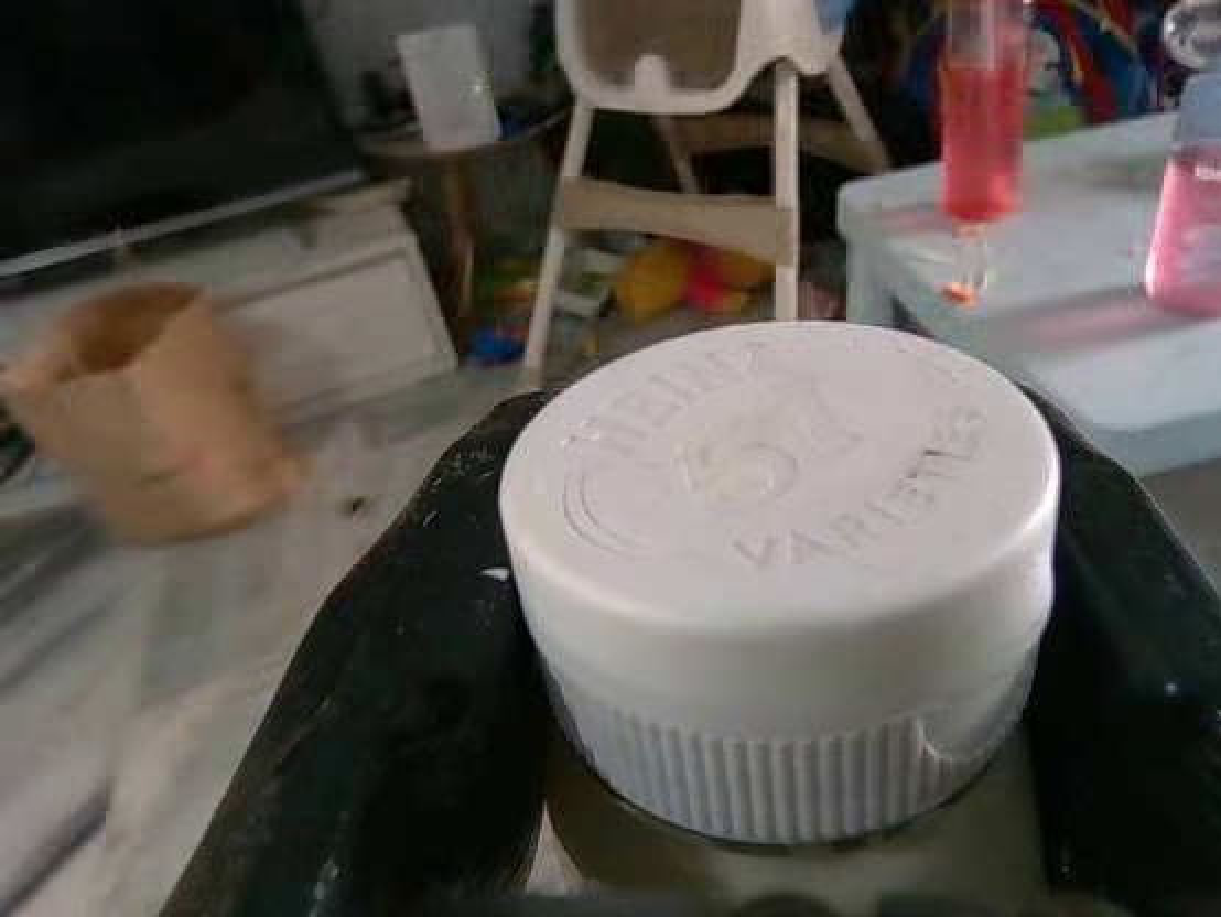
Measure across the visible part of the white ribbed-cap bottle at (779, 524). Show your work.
True span ≈ 4.0 cm
Edge pixels: (779, 322), (779, 843)
Span in the image = 843 - 322 = 521 px
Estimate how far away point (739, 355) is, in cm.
7.4
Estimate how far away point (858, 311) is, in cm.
100.9
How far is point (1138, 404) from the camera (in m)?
0.625
